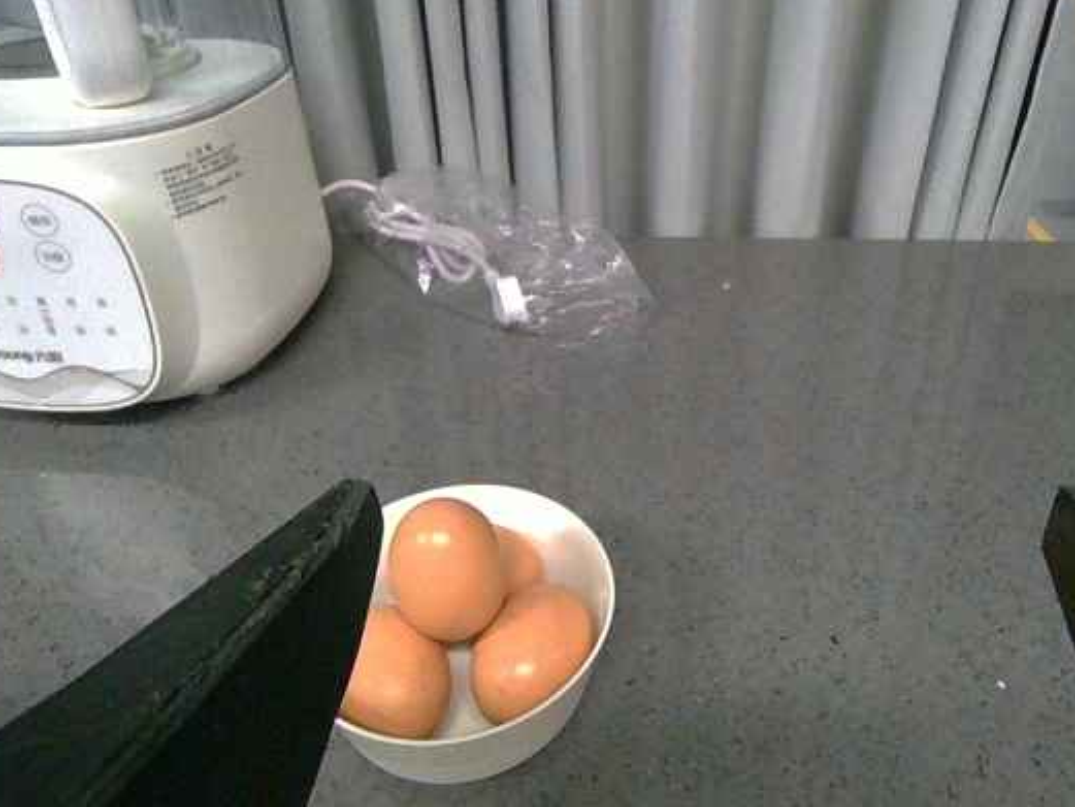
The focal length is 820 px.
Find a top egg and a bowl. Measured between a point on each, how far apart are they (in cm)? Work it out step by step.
Top egg: pixel (450, 574), depth ≈ 28.0 cm
Bowl: pixel (469, 750), depth ≈ 26.0 cm
Offset across the image ≈ 5.1 cm
Depth offset = 28.0 - 26.0 = 2.0 cm
Straight-line distance = √(offset across the image² + depth offset²) = √(5.1² + 2.0²) = 5.5 cm
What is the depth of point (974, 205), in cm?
68.1
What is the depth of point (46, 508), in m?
0.403
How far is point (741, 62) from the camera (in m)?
0.646
